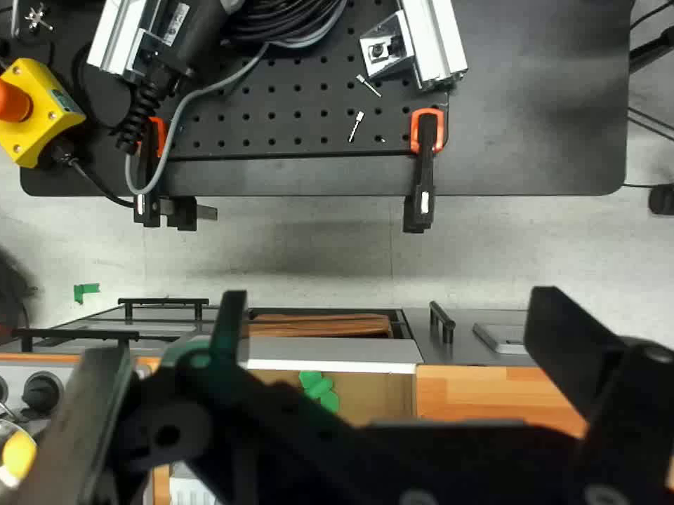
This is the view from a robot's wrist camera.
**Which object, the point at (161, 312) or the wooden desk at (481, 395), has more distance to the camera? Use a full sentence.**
In this photo, of the point at (161, 312) and the wooden desk at (481, 395), the more distant one is the point at (161, 312).

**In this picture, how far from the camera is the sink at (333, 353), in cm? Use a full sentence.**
The distance between the lens and the sink at (333, 353) is 71.8 centimeters.

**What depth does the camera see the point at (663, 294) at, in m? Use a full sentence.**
The point at (663, 294) lies at roughly 1.197 meters from the camera.

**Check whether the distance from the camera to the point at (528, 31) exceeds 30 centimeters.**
yes

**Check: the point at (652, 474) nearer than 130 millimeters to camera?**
yes

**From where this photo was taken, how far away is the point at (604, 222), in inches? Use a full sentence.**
Looking through the camera, the point at (604, 222) is about 47.1 inches away.

